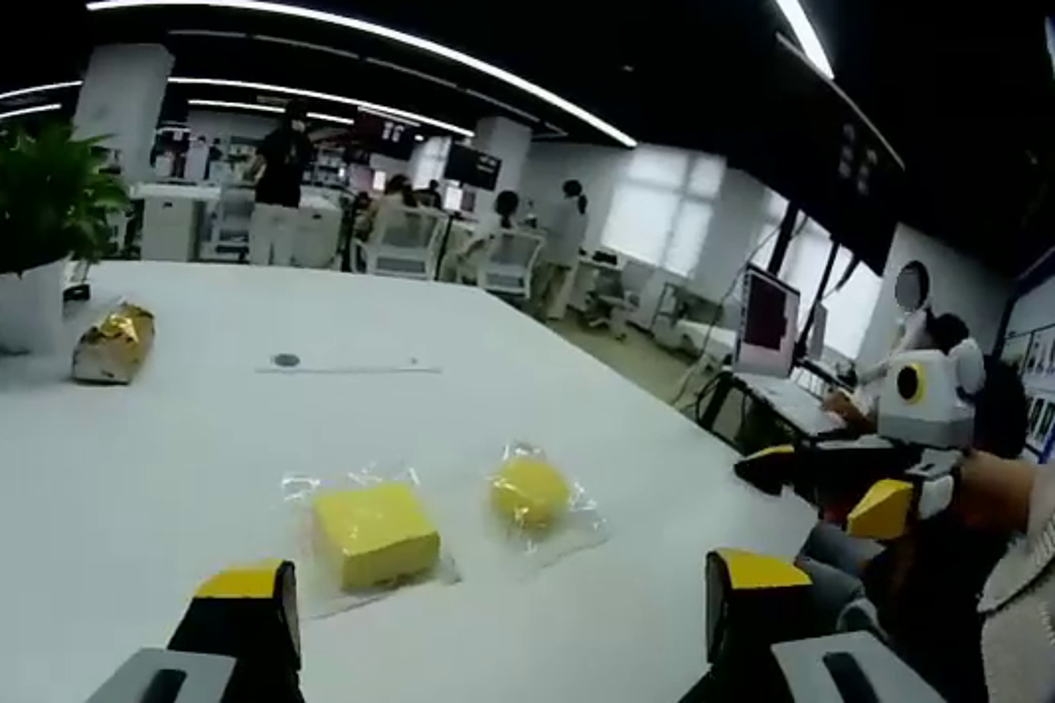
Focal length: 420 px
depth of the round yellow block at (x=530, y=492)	0.39 metres
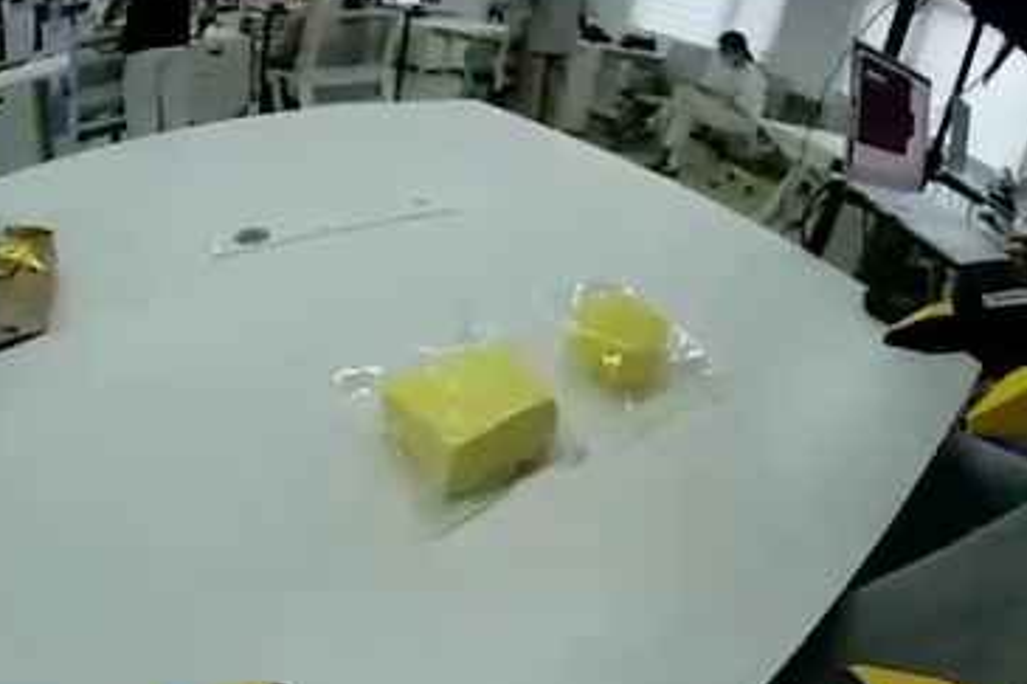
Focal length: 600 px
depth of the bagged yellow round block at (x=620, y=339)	0.45 metres
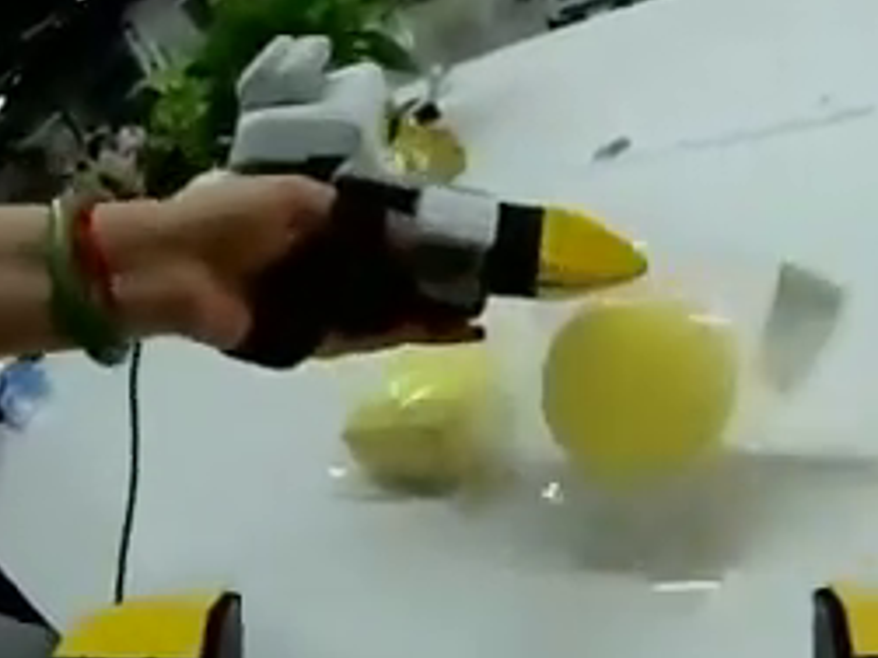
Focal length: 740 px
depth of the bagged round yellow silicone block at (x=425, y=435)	0.40 metres
